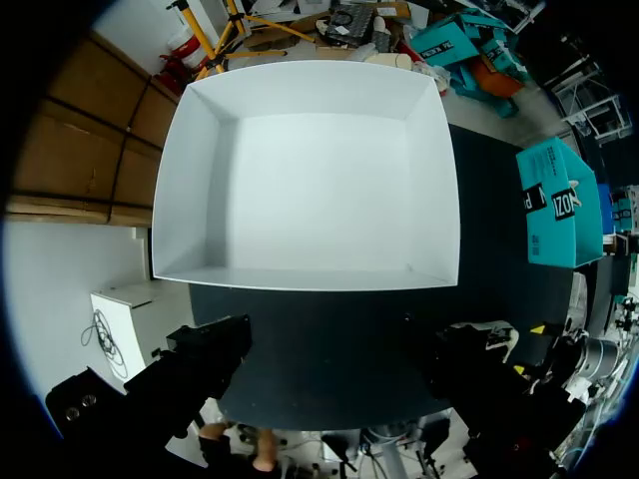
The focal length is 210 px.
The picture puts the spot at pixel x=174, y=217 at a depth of 24.3cm.
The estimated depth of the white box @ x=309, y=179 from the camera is 34.1cm.
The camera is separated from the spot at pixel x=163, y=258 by 22.0cm.
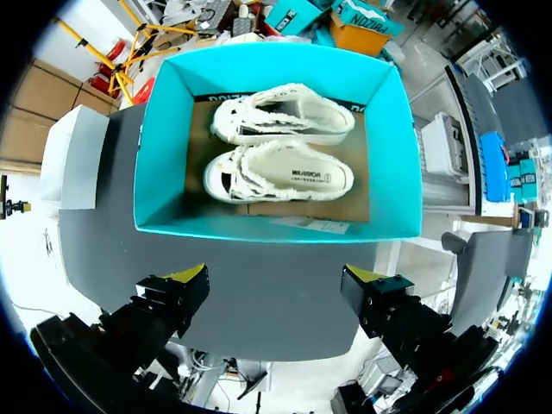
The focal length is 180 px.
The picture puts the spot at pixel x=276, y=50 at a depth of 20.8cm.
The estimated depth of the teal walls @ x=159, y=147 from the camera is 23.7cm.
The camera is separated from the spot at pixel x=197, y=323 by 35.0cm.
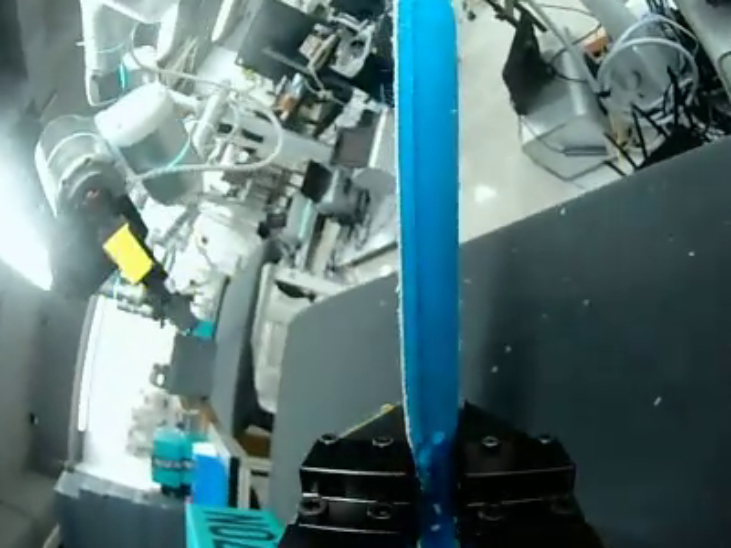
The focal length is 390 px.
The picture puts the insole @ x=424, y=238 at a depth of 7.3cm.
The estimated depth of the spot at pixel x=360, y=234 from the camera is 230.8cm.
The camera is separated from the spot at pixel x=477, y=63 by 192.4cm.
